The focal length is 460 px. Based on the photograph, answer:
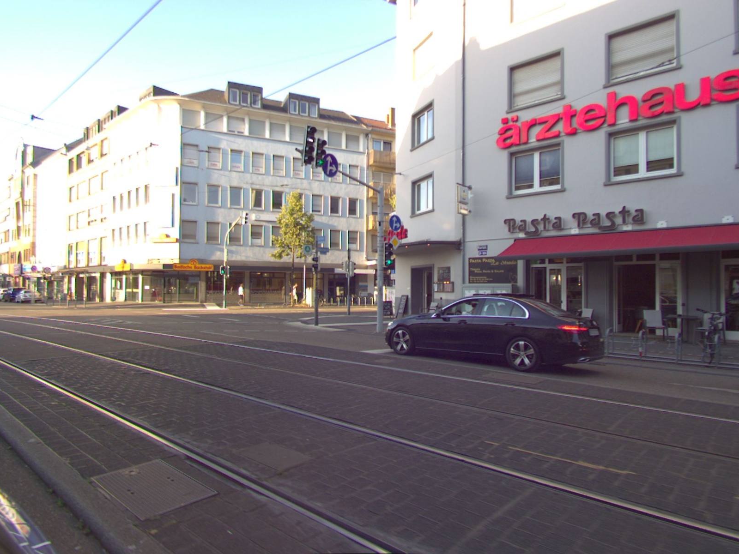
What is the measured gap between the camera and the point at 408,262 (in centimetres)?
2168

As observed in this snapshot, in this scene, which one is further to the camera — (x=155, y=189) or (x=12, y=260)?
(x=12, y=260)

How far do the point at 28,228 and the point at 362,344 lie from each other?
226ft

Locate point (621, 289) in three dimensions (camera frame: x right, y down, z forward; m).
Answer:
(8.11, 0.40, 14.82)

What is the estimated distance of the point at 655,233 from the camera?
1330 centimetres

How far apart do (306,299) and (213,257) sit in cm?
848

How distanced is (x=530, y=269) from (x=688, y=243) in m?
5.19

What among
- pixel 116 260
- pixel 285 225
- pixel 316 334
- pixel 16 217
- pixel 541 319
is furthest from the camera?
pixel 16 217

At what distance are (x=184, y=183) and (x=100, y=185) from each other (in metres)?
14.4

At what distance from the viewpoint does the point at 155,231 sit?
37.4 metres

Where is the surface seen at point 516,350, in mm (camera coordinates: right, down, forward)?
(2752, 1335, 8619)

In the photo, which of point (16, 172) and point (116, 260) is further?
point (16, 172)

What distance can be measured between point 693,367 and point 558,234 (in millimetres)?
6708

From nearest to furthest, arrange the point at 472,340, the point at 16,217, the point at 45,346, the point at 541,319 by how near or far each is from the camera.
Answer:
the point at 541,319, the point at 472,340, the point at 45,346, the point at 16,217

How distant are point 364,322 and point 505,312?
11553 millimetres

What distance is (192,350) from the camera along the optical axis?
34.9 ft

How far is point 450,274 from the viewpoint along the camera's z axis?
60.8 feet

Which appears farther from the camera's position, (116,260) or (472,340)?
(116,260)

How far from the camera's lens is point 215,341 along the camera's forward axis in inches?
495

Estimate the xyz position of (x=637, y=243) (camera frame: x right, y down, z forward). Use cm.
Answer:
(743, -90, 1278)

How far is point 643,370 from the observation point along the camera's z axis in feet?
31.4

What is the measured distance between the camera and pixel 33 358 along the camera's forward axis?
362 inches

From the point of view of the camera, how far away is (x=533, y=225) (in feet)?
52.5
